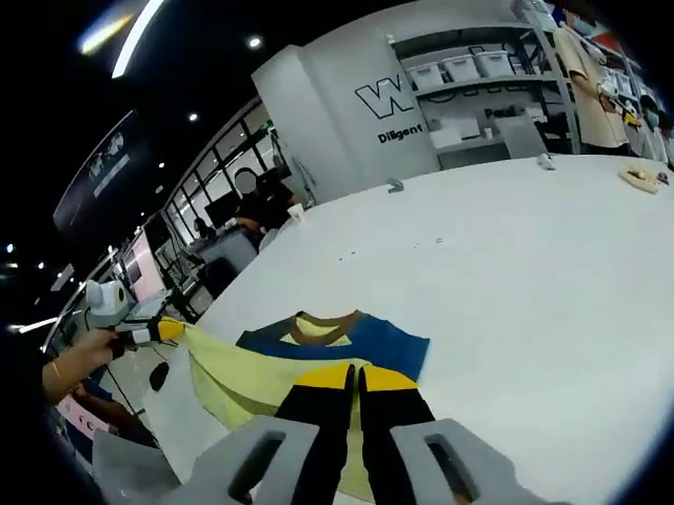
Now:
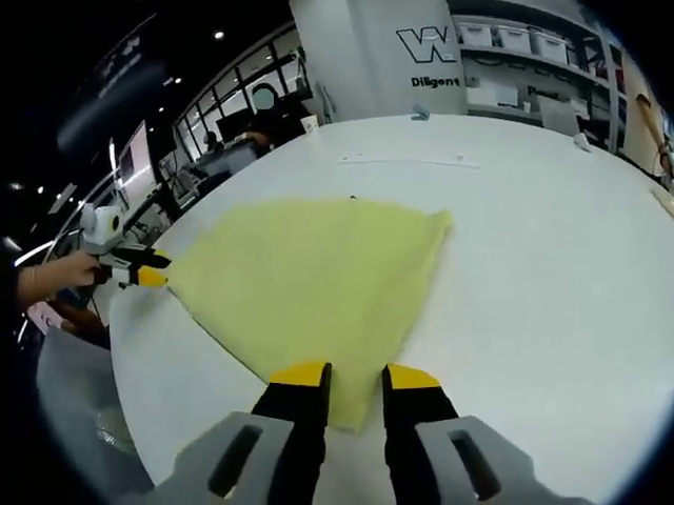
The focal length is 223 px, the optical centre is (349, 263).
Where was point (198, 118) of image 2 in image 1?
[185, 201]
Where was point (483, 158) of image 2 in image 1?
[458, 230]
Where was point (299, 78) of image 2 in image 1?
[275, 155]
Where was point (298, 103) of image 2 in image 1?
[279, 183]
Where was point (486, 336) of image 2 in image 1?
[469, 401]
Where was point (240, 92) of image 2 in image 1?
[221, 172]
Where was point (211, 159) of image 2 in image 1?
[205, 245]
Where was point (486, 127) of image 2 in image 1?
[456, 184]
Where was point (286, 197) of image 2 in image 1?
[299, 307]
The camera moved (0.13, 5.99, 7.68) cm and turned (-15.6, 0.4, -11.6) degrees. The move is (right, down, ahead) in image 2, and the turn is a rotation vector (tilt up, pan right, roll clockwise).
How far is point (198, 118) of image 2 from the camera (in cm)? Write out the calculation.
Match in image 1: (185, 201)
Lens distortion: too large to triangulate
Depth ≈ 366.6 cm
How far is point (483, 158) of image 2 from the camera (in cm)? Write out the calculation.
Match in image 1: (458, 230)
Lens distortion: too large to triangulate
Depth ≈ 32.1 cm
